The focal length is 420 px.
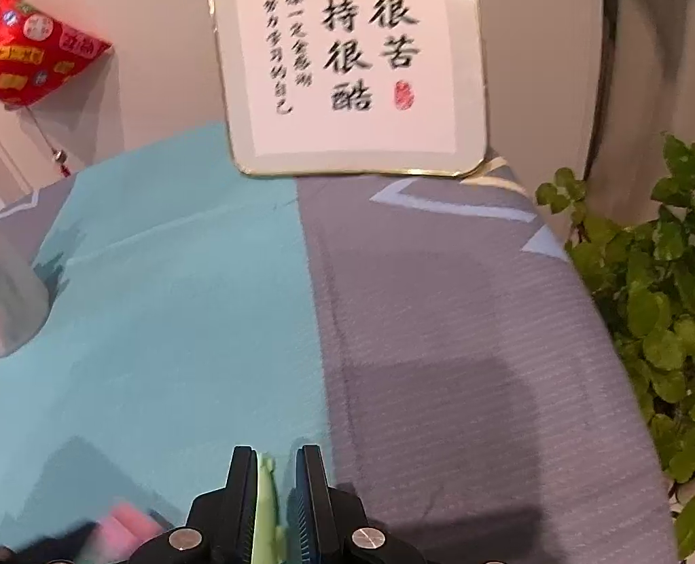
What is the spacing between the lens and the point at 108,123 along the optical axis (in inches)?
22.83

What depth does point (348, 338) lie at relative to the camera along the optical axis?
0.678 ft

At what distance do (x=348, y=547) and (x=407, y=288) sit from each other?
164 millimetres

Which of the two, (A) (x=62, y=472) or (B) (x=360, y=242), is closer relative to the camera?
(A) (x=62, y=472)

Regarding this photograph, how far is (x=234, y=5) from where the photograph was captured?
26.3 cm

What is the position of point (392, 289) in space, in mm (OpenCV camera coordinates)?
(24, 4, 225)

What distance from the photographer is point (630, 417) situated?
0.157 metres

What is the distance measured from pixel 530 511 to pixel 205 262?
232 mm

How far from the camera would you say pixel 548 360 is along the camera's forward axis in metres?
0.184

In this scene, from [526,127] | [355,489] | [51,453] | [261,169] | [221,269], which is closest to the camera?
[355,489]

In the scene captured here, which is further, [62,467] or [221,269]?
[221,269]

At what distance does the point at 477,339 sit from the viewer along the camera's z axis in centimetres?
19.7

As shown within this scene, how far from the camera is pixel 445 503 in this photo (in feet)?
0.479

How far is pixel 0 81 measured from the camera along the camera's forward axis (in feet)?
1.149

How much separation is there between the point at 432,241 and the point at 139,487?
20.8 cm

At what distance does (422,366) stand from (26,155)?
77.5 centimetres

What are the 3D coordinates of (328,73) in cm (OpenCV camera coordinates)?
(-0.8, -15.0, 27.4)

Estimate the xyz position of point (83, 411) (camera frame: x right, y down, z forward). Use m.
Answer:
(-0.148, 0.070, 0.194)

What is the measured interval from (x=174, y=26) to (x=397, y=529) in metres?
0.642

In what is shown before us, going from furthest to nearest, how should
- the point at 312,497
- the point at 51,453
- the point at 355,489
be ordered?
the point at 51,453, the point at 355,489, the point at 312,497

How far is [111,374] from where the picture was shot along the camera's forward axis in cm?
21.0

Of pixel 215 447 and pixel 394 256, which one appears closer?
pixel 215 447

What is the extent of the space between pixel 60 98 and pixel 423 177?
60.8 cm
